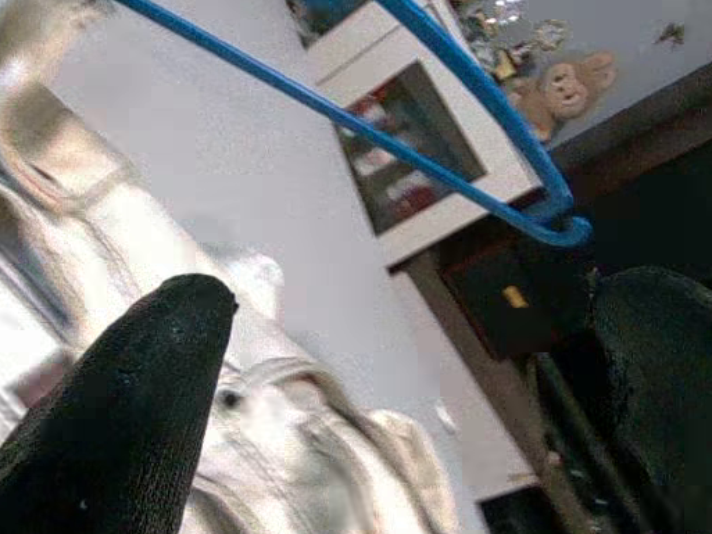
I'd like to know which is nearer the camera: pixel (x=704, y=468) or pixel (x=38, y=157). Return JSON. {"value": "pixel (x=704, y=468)"}
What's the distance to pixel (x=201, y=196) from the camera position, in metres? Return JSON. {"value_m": 0.402}
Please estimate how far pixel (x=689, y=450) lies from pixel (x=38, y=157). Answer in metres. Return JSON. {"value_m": 0.230}
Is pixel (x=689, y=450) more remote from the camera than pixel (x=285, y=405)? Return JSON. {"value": false}
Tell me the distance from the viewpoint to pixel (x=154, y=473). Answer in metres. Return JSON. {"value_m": 0.072}
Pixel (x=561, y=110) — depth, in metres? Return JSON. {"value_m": 1.182}
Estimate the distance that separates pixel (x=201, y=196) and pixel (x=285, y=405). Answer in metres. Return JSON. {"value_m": 0.213}
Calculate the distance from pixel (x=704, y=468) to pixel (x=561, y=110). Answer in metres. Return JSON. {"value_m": 1.236}
